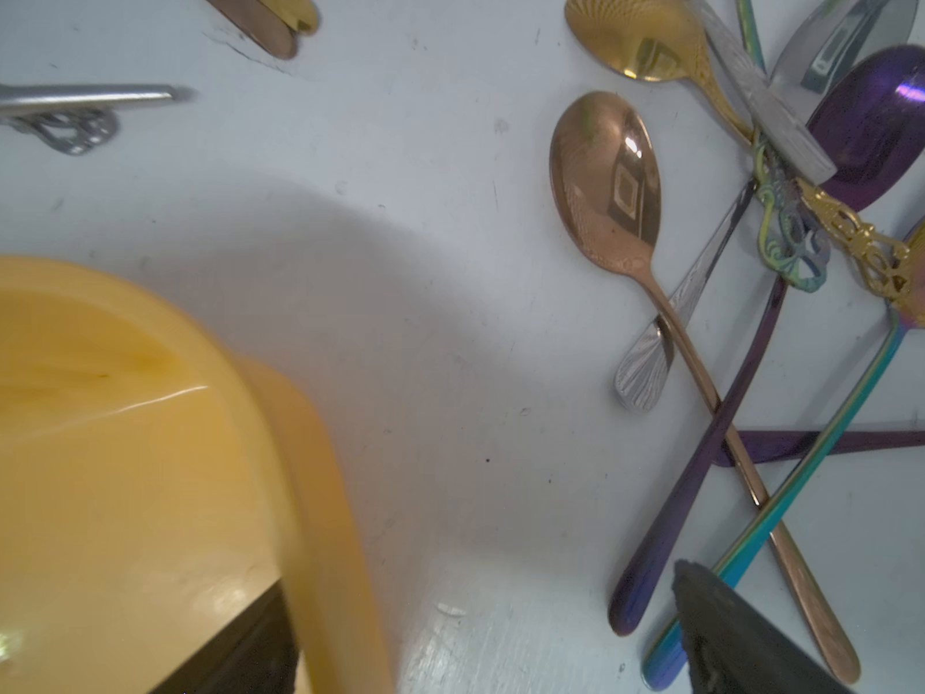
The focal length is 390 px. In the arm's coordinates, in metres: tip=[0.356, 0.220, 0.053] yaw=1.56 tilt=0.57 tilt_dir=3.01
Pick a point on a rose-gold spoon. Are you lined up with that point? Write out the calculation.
Rose-gold spoon: pixel (604, 180)
Where the gripper would land: (465, 528)
Gap right in the image ≈ 0.048 m
Gap up in the image ≈ 0.117 m
Image right, in the arm's axes = (cos(yaw), sin(yaw)) = (cos(1.56), sin(1.56)) = (0.011, 1.000)
Image up, in the arm's axes = (-sin(yaw), cos(yaw)) = (-1.000, 0.011)
Move = gap right × image right + gap up × image up = 0.048 × (0.011, 1.000) + 0.117 × (-1.000, 0.011) = (-0.116, 0.049) m
Goal = tip + move = (0.356, 0.220) + (-0.116, 0.049) = (0.240, 0.269) m
Length of the move = √((-0.116)² + 0.049²) = 0.126 m
Lined up (within 0.02 m)? 0.126 ≥ 0.02, so no
